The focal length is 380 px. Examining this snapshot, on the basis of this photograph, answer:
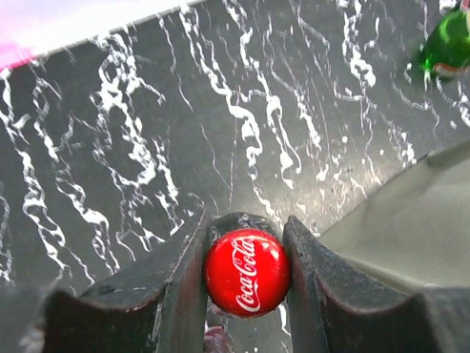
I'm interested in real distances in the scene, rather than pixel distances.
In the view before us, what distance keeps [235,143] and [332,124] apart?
0.12 m

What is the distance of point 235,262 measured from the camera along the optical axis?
0.302ft

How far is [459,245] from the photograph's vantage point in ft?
0.67

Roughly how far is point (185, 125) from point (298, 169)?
6.05 inches

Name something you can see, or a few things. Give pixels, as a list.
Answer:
- red cap (247, 271)

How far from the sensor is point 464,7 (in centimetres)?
38.1

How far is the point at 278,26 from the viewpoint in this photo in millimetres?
500

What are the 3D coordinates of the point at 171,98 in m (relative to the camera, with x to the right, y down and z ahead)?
(-0.082, -0.100, 0.487)

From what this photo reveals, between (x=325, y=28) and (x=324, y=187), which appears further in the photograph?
(x=325, y=28)

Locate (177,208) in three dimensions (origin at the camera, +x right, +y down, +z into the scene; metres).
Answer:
(-0.070, 0.039, 0.461)

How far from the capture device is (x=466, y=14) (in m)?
0.38

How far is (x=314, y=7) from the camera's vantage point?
50.3 cm

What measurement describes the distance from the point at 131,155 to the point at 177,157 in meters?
0.06

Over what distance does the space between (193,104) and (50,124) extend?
0.19 m

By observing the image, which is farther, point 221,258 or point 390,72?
point 390,72

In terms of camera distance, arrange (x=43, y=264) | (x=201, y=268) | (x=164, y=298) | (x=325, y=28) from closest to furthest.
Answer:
1. (x=164, y=298)
2. (x=201, y=268)
3. (x=43, y=264)
4. (x=325, y=28)

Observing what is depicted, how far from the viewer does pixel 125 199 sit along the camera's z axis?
0.47m

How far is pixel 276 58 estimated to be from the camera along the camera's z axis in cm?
49.2
